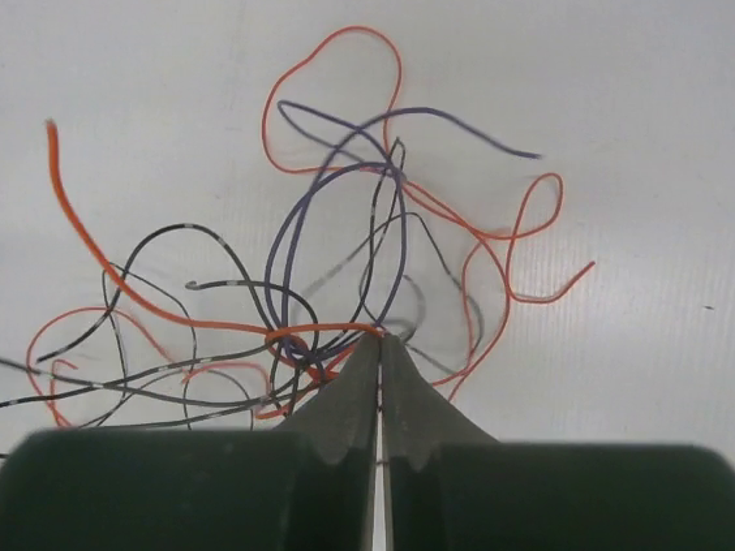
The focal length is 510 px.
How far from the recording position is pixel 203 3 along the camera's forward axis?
324 millimetres

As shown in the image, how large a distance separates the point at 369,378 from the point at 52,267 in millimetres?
324

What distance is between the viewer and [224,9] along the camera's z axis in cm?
32.1

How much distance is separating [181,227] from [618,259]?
267 millimetres

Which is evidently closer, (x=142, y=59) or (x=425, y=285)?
(x=425, y=285)

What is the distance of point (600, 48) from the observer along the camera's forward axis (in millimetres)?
283

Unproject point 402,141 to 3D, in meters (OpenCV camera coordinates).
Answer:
(0.021, -0.080, 0.304)

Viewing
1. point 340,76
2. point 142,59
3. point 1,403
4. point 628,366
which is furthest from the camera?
point 1,403

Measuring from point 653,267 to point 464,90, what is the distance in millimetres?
148

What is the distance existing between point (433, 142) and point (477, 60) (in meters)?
0.053

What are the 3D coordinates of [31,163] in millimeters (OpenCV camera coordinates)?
(-226, -75, 349)

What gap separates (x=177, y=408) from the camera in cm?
33.7

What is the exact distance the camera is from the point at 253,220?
1.058 feet

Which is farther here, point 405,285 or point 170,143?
point 170,143

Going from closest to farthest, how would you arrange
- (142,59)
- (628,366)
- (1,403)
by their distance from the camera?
(628,366), (142,59), (1,403)

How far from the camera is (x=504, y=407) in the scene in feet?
0.979

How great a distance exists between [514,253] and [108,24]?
0.296 meters

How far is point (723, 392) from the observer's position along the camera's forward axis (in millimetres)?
276

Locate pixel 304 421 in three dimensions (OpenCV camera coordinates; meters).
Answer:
(-0.011, 0.024, 0.085)

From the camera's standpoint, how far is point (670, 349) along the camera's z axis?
0.920 feet

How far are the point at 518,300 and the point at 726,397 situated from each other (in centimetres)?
12.8

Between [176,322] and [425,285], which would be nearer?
[425,285]

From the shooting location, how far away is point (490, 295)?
11.72 inches
